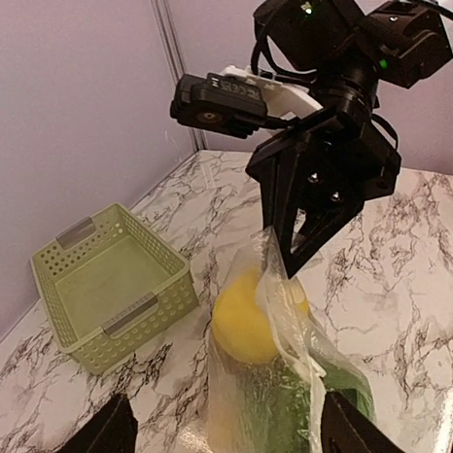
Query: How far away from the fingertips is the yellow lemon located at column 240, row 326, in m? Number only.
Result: 0.116
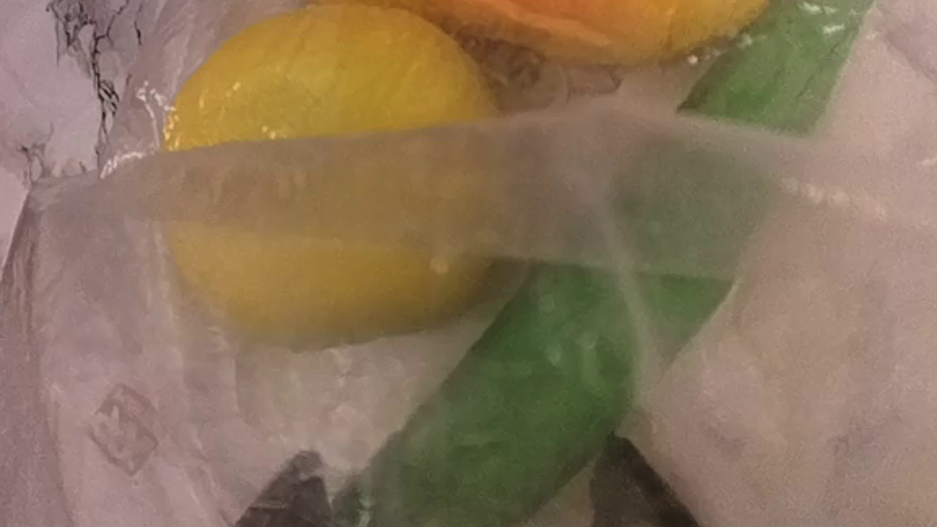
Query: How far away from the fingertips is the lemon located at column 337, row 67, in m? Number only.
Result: 0.079
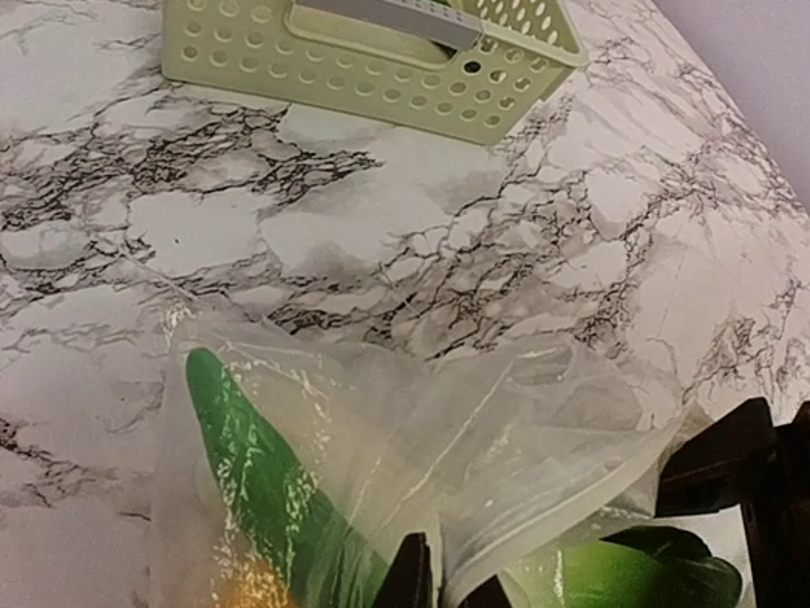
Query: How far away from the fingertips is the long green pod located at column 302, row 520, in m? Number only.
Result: 0.068
